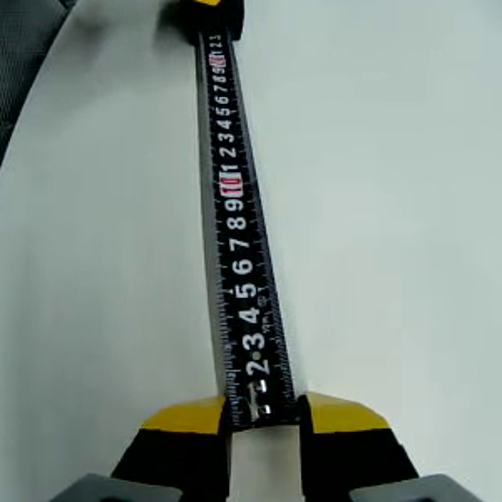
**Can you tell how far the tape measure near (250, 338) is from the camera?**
around 12 centimetres

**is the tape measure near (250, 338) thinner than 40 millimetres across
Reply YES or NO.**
YES

